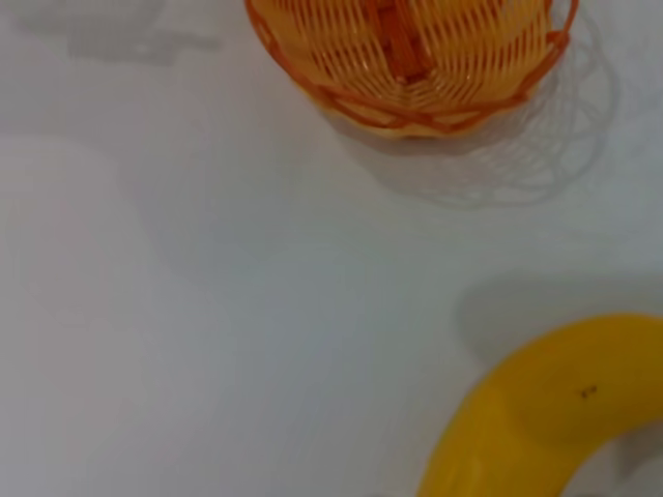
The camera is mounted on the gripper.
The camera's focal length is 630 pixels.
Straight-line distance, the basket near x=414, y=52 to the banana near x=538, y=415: 6.4 inches.
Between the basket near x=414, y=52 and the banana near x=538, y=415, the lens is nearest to the banana.
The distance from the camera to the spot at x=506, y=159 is 9.8 inches.
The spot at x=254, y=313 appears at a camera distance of 9.3 inches.
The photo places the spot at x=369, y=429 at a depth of 8.4 inches.
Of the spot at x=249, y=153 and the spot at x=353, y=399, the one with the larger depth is the spot at x=249, y=153.
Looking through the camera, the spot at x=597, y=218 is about 9.2 inches away.
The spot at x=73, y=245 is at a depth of 10.2 inches.
